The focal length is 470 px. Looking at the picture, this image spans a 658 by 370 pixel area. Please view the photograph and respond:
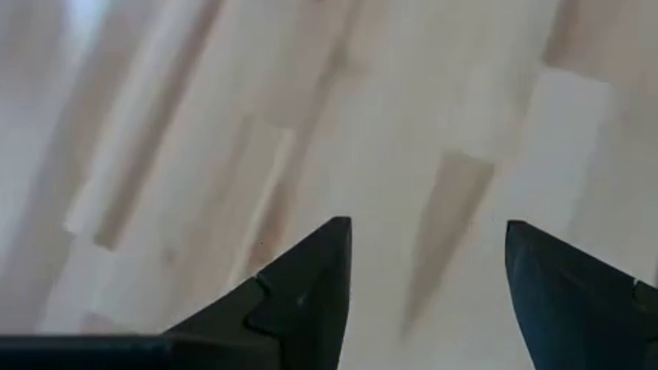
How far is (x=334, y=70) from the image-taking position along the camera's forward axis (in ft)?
1.016

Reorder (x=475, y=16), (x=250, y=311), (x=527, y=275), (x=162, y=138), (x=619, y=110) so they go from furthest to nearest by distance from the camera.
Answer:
(x=162, y=138) → (x=475, y=16) → (x=619, y=110) → (x=527, y=275) → (x=250, y=311)

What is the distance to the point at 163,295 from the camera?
0.316 m

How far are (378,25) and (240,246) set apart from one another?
171 mm

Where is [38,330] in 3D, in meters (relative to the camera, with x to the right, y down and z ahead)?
(-0.190, 0.095, 0.335)

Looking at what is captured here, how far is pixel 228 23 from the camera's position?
33.5 cm

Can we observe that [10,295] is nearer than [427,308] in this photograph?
No

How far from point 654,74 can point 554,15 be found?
7.0 centimetres

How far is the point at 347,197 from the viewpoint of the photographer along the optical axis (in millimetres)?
295

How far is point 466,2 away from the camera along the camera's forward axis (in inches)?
11.56

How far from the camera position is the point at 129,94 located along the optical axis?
0.347 metres

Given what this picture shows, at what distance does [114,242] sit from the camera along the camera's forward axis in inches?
13.02

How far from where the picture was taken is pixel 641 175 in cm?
25.2

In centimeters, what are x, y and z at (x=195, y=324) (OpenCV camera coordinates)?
(-1.7, 1.8, 6.4)

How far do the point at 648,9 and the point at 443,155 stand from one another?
15.8cm

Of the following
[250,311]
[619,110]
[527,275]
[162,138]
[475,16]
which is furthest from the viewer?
[162,138]

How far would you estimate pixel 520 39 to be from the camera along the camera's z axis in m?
0.281

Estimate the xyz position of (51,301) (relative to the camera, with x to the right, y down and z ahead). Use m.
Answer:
(-0.183, 0.077, 0.336)

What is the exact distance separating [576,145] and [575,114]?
0.019m

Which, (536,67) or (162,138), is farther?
(162,138)

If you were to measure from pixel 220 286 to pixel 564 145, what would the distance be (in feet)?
0.756

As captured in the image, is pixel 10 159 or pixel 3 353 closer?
pixel 3 353

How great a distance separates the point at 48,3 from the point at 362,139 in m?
0.274
